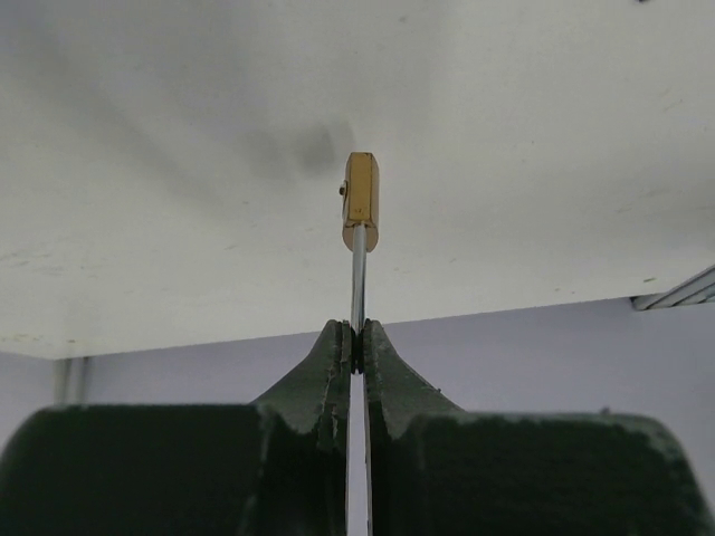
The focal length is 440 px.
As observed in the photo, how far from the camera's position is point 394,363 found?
99 mm

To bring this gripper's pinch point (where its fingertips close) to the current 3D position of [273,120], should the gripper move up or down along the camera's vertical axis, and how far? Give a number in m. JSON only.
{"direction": "up", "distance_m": 0.073}

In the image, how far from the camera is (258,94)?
5.70 inches

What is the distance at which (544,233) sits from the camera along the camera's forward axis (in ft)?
0.910

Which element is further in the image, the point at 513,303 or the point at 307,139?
the point at 513,303

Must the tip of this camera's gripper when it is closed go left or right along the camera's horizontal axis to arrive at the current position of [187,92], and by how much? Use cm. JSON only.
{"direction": "left", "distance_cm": 5.6}

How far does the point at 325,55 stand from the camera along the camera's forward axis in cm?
13.1

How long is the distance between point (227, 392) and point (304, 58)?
1.672 ft

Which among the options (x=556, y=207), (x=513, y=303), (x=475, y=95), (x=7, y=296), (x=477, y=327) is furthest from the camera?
(x=477, y=327)

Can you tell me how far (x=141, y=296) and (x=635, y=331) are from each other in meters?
0.521

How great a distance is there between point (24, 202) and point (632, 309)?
0.578 meters

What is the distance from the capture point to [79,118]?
0.489 ft

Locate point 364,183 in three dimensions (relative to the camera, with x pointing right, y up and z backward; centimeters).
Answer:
(0.2, 3.0, -14.7)

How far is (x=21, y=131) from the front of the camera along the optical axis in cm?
15.3

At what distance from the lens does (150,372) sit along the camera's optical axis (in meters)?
0.592

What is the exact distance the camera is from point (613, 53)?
5.46 inches

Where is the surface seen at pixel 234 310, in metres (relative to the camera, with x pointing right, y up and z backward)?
(-0.111, -0.035, -0.393)

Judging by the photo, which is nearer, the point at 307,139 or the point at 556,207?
the point at 307,139

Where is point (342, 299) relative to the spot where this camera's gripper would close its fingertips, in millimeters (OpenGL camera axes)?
(-14, -6, -238)

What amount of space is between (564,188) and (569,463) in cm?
21.8

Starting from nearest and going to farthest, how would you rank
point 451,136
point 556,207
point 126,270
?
point 451,136 < point 556,207 < point 126,270

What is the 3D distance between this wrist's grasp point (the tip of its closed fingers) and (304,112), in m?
0.077

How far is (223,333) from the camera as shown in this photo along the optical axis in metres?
0.478

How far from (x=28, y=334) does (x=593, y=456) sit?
520mm

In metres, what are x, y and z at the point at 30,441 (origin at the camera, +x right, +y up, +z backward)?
(-0.024, -0.013, -0.032)

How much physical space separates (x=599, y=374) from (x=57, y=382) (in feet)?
2.236

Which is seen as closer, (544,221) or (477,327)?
(544,221)
